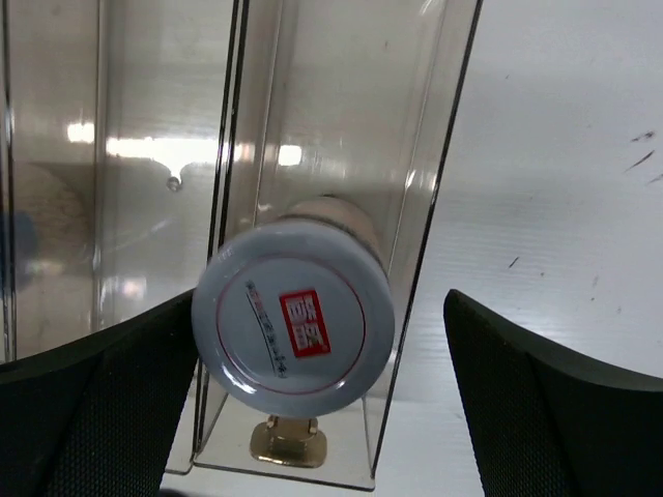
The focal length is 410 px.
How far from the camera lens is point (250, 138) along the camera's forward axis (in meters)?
0.20

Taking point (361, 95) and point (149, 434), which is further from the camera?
point (361, 95)

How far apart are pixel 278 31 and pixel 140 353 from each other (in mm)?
154

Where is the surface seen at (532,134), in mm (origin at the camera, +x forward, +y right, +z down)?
(197, 94, -54)

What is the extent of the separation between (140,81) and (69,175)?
60 millimetres

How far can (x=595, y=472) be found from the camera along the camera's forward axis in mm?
64

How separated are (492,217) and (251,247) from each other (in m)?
0.14

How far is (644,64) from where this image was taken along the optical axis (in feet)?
0.62

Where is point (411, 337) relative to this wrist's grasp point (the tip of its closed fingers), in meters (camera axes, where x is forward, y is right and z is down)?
(0.075, 0.045, 0.031)

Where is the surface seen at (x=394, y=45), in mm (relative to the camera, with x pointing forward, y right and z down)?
(188, 25, -93)

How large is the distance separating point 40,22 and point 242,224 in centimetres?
12.9

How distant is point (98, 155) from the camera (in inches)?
7.88

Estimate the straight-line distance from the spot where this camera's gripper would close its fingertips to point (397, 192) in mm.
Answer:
80

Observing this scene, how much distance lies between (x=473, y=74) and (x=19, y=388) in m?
0.20

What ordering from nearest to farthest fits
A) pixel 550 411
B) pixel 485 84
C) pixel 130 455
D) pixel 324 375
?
pixel 550 411 → pixel 130 455 → pixel 324 375 → pixel 485 84

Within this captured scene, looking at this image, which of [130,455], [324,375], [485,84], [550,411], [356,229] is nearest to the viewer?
[550,411]

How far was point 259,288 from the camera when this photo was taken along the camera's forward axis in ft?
0.36

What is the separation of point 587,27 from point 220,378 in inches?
8.47

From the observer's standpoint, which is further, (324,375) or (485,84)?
(485,84)

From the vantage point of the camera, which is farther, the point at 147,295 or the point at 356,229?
the point at 147,295

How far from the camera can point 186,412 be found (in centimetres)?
23.7

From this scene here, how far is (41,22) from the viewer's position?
186mm

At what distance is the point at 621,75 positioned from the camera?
19.0cm

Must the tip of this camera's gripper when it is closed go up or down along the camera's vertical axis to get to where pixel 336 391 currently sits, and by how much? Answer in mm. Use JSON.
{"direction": "down", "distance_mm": 24}

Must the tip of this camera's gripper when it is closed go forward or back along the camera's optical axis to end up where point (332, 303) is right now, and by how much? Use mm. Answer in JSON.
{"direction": "back", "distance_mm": 38}

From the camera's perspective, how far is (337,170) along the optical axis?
0.20 m

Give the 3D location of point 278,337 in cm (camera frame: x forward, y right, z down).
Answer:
(11.4, -1.8, 2.6)
